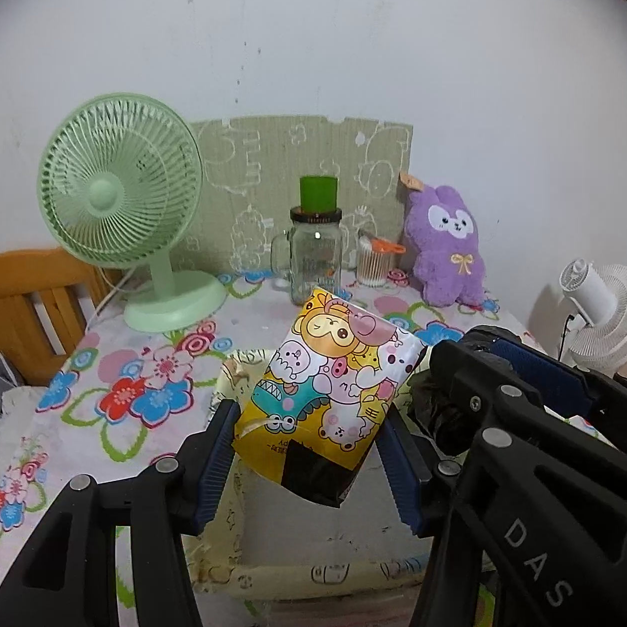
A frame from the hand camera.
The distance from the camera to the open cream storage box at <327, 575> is 9.5 cm.
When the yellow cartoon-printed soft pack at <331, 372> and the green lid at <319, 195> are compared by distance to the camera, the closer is the yellow cartoon-printed soft pack.
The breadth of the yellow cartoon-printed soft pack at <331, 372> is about 4.6 cm.
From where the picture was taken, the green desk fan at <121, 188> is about 25.4 cm away.
